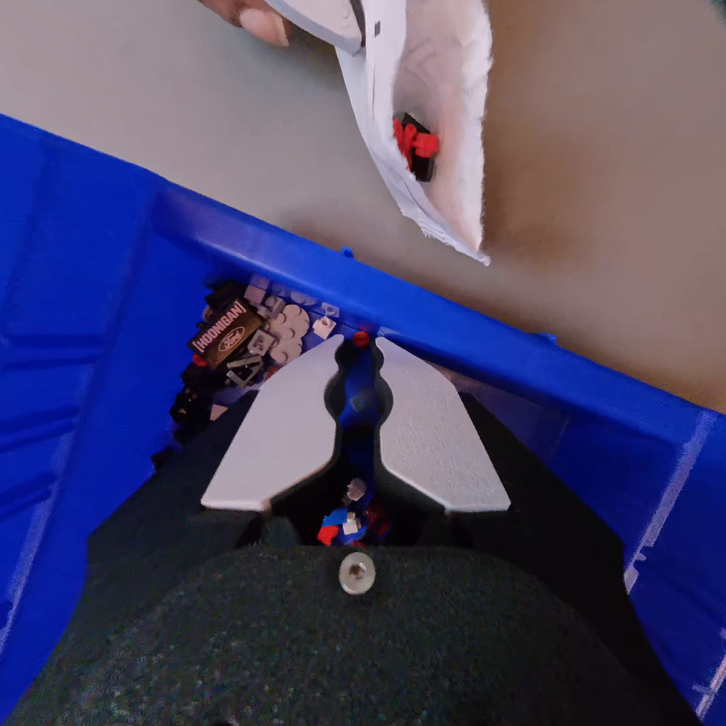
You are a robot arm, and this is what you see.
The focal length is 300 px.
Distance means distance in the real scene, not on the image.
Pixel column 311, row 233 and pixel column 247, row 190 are 34 millimetres apart.
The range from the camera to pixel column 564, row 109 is 142 millimetres.
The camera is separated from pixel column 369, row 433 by 153 millimetres.
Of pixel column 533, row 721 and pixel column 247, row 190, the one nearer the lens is pixel column 533, row 721.
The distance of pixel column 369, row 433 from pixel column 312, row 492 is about 87 millimetres.
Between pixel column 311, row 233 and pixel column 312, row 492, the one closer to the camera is pixel column 312, row 492.
